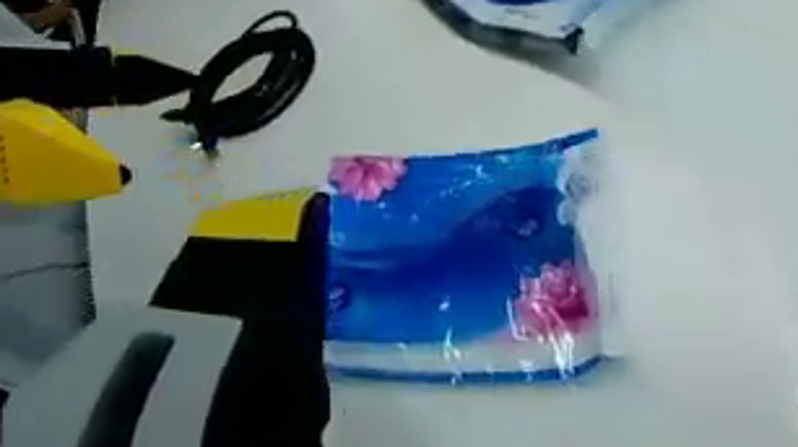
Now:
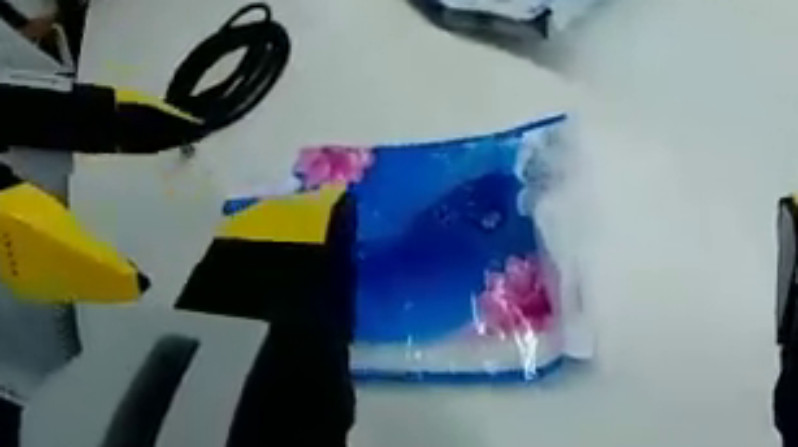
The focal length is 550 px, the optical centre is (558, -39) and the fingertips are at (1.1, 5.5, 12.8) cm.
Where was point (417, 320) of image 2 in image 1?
[453, 322]
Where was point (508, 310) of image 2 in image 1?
[543, 314]
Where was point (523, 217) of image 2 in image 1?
[563, 226]
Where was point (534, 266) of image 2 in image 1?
[569, 272]
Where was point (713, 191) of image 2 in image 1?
[737, 206]
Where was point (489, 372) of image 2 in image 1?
[527, 372]
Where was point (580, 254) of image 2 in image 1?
[612, 262]
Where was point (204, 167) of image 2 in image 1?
[230, 172]
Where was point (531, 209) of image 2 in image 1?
[572, 220]
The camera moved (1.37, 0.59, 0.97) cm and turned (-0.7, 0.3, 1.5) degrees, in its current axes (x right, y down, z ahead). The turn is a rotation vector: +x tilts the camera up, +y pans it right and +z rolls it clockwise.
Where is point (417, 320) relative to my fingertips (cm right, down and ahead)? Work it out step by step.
In image 1: (453, 322)
Lens distortion: too large to triangulate
Depth ≈ 15.1 cm
Right of the camera ≈ -4.7 cm
Down from the camera ≈ 12.0 cm
Offset = (right, down, depth) - fingertips = (-4.7, 12.0, 15.1) - (1.1, 5.5, 12.8) = (-5.8, 6.5, 2.3) cm
Would the fingertips close on that exact spot? no
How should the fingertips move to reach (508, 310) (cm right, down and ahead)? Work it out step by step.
In image 1: (543, 314)
Lens distortion: too large to triangulate
Depth ≈ 14.9 cm
Right of the camera ≈ -1.6 cm
Down from the camera ≈ 11.1 cm
Offset = (right, down, depth) - fingertips = (-1.6, 11.1, 14.9) - (1.1, 5.5, 12.8) = (-2.7, 5.6, 2.1) cm
Would the fingertips close on that exact spot? no
